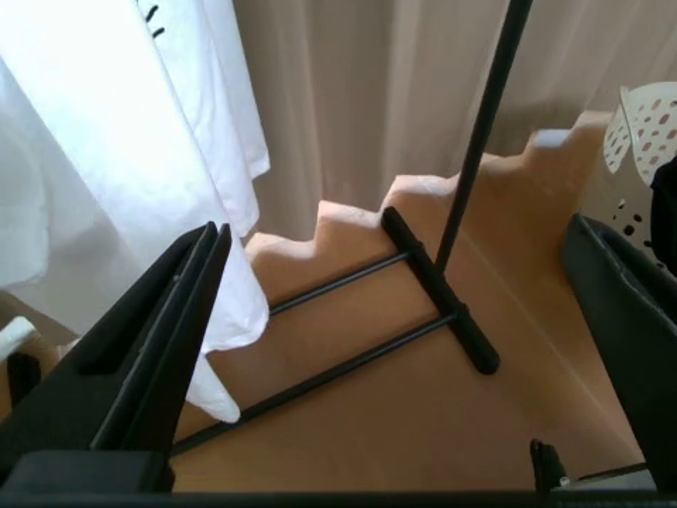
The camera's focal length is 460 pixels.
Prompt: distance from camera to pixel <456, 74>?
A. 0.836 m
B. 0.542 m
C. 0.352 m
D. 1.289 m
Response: A

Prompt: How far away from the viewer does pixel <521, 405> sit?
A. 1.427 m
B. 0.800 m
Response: B

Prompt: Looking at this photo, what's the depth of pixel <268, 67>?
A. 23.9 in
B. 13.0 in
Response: A

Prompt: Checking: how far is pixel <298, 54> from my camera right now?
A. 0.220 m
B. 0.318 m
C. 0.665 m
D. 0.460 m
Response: C

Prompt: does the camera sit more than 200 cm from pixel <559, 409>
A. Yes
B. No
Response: B

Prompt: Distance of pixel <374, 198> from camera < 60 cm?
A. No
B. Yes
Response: A

